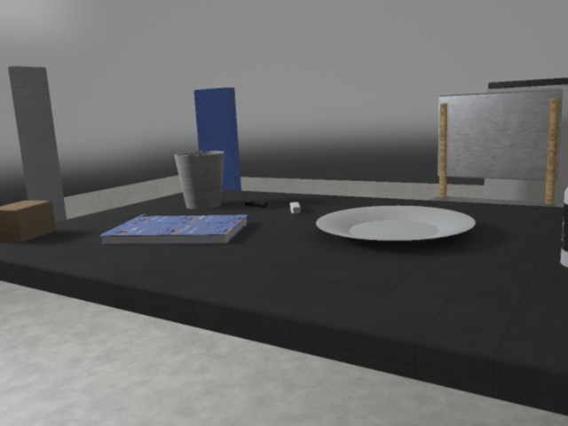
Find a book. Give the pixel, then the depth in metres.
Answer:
(177, 230), 0.700 metres

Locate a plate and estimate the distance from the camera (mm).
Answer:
[395, 224], 708 mm

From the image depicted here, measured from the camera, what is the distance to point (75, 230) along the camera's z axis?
790 millimetres

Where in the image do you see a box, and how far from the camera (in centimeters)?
[26, 220], 73.4 centimeters

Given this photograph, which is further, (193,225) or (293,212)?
(293,212)

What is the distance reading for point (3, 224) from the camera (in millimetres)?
728

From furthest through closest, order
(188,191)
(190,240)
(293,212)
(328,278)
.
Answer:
1. (188,191)
2. (293,212)
3. (190,240)
4. (328,278)

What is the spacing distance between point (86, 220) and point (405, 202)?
532 millimetres

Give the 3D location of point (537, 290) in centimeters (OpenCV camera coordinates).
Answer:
(22.1, 6.8, 45.3)

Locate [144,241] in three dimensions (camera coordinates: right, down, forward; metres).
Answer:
(-0.185, 0.038, 0.686)

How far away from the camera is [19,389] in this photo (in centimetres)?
165.3

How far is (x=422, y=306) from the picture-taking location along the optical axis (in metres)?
0.43

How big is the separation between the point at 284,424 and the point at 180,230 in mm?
898

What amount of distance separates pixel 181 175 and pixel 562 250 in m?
0.60

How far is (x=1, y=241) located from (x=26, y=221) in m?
0.05

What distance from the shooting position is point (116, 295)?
536 millimetres

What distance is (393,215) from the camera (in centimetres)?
74.2

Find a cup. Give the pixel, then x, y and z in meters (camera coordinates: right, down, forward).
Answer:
(201, 177), at (-0.142, -0.060, 0.890)

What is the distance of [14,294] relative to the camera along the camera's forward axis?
256.0 cm

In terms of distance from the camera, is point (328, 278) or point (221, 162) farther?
point (221, 162)

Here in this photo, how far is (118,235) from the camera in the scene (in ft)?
2.26
